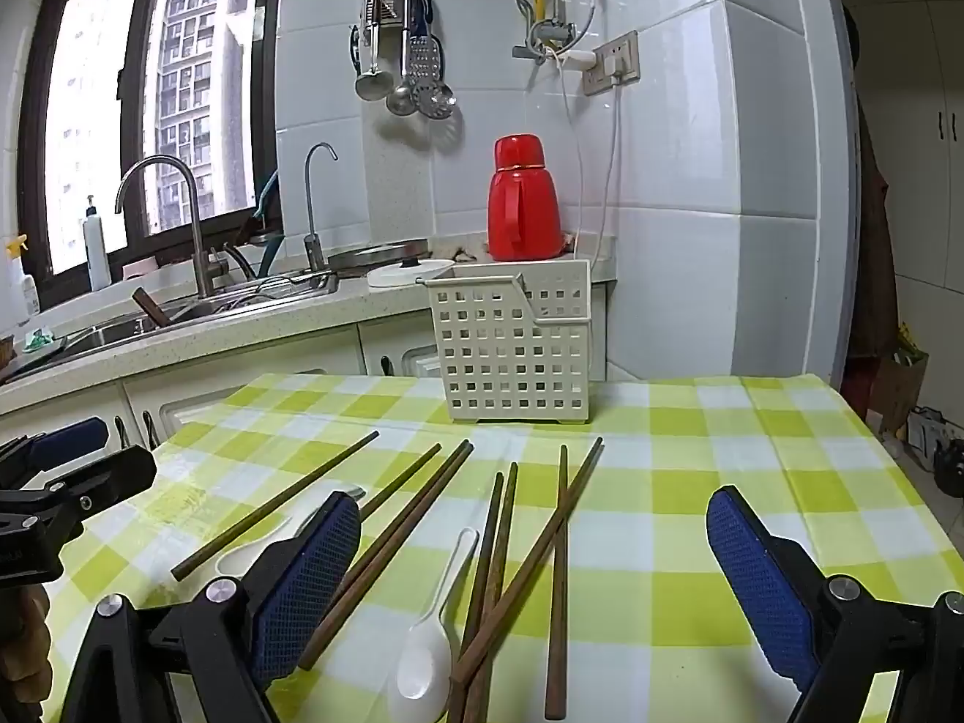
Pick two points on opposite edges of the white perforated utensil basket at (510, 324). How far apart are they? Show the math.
Actual size ≈ 14.2 cm
Edge pixels: (436, 340), (589, 340)
Apparent size = 589 − 436 = 153 px
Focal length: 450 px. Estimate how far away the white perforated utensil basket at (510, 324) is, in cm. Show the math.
Distance from the camera = focal length × actual size / apparent size = 450 × 14.2 / 153 = 41.8 cm
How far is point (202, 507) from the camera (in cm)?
31.5
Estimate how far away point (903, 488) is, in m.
0.28
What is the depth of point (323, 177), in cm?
103.0
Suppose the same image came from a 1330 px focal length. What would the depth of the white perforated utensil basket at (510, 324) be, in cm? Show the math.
Distance from the camera = focal length × actual size / apparent size = 1330 × 14.2 / 153 = 123.4 cm
